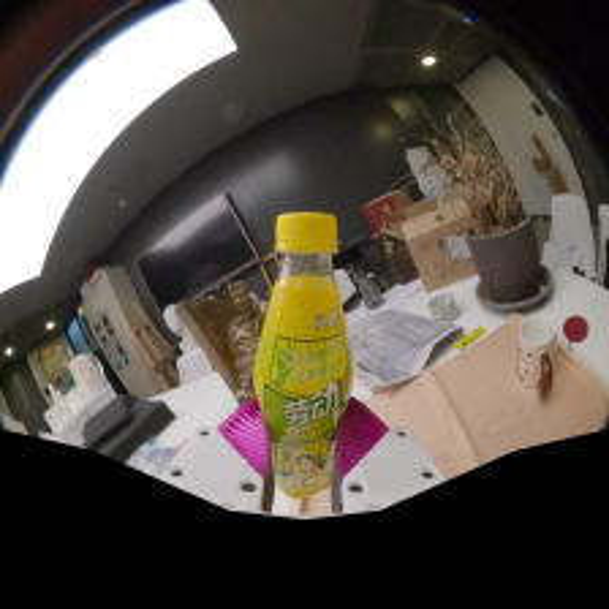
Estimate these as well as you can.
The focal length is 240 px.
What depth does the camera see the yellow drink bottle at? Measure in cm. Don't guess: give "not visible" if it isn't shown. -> 10 centimetres.
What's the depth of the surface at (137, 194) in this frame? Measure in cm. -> 204 centimetres.
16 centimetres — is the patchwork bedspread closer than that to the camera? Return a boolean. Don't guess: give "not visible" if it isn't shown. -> not visible
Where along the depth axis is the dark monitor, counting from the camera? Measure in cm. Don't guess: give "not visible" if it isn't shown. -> 249 centimetres.
